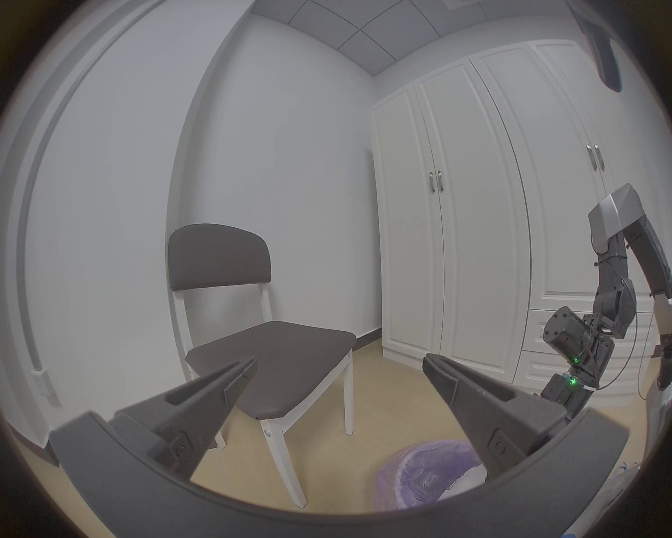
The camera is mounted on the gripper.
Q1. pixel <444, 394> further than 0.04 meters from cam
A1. Yep.

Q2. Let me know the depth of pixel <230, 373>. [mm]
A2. Somewhere near 70 millimeters.

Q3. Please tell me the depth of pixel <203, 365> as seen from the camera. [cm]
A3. Its depth is about 33.0 centimeters.

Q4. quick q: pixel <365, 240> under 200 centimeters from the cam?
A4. Yep.

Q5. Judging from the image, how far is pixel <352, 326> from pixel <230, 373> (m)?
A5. Roughly 1.241 meters.

